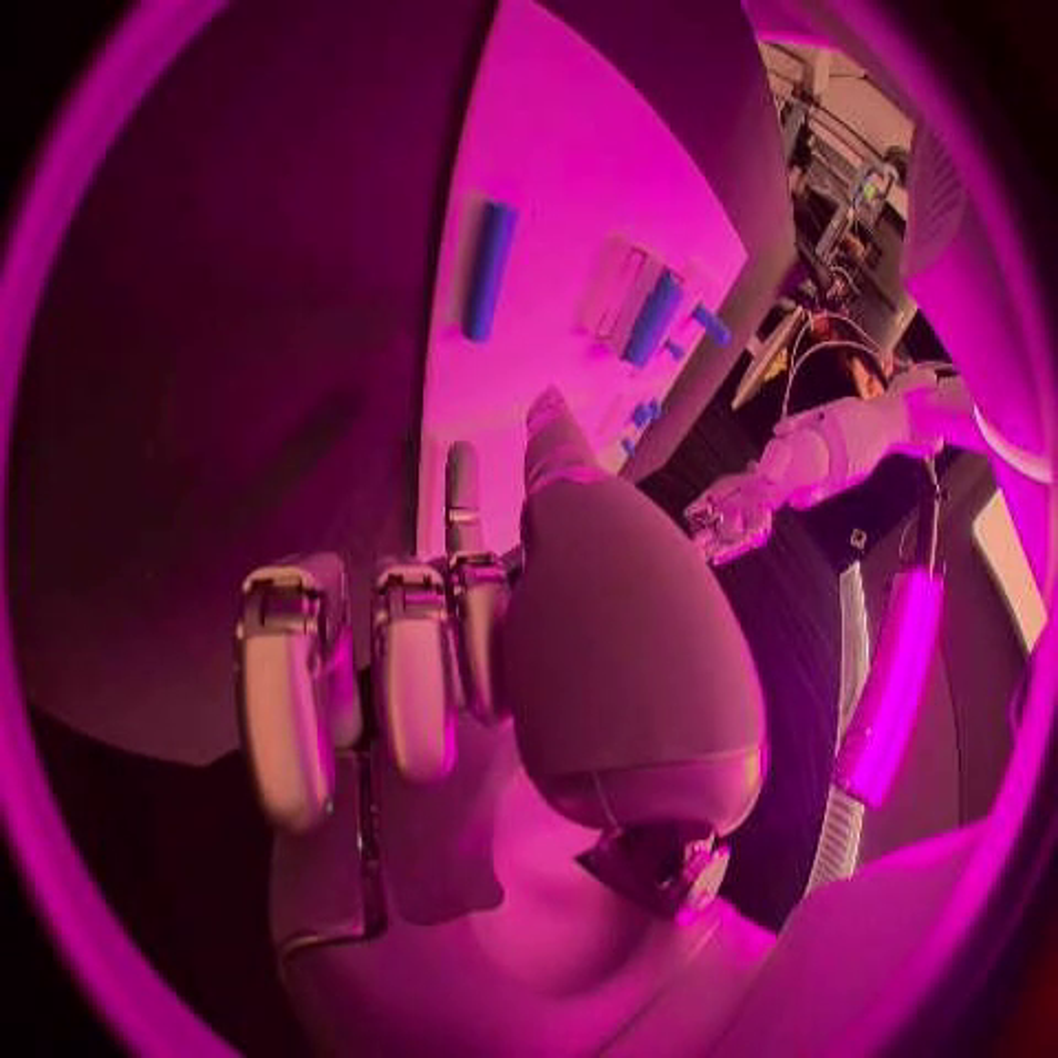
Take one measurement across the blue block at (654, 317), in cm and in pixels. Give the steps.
True span ≈ 5.8 cm
Opposite edges: (632, 361), (674, 279)
Apparent span = sqrt((674 - 632)^2 + (361 - 279)^2) = 92 px
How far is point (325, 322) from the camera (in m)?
0.090
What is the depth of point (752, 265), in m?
0.271
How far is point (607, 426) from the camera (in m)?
0.328
